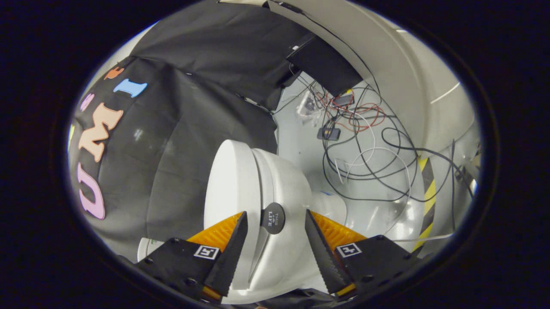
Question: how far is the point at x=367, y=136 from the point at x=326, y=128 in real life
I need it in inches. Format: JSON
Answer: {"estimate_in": 7.9}

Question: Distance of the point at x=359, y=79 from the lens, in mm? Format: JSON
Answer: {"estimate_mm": 434}

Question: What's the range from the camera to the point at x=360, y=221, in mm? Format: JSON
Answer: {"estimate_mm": 335}

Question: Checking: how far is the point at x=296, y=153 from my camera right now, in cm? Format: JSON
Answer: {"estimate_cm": 70.3}

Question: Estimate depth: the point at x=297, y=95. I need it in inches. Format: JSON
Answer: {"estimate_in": 32.8}

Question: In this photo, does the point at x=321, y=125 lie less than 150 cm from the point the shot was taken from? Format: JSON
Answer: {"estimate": true}

